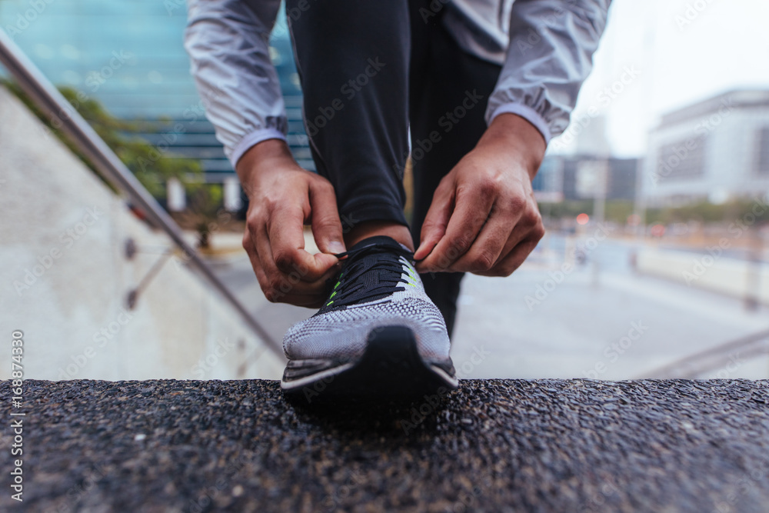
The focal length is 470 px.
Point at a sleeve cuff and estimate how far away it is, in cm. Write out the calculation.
Position in the image: (526, 116)
Edge pixels: (500, 105), (551, 135)
Size in the image = √((551 − 500)² + (135 − 105)²) = 59 px
True size ≈ 5.5 cm
Distance from the camera = focal length × true size ÷ size in the image = 470 × 5.5 ÷ 59 = 43.8 cm
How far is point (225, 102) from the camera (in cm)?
46.9
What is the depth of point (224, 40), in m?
0.48
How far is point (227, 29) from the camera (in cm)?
48.5
